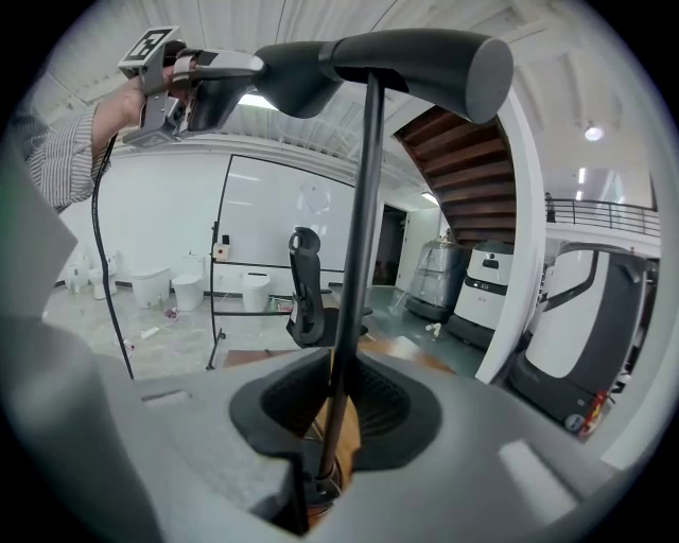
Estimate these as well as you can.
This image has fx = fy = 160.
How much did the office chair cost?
I can't tell the chair's price from a photo.
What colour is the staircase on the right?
The staircase is brown.
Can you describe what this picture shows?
A fisheye view of a bright indoor space shows a gripper around a dark upright pole, a hand in a striped sleeve holding a device at the upper left, and several white toilets, a whiteboard, an office chair, large wheeled machines and a brown staircase in the background.
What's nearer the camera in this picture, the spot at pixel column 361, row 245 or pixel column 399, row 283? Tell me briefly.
The spot at pixel column 361, row 245.
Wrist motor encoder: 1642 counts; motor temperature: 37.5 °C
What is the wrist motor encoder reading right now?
The wrist motor encoder reads 1642 counts.
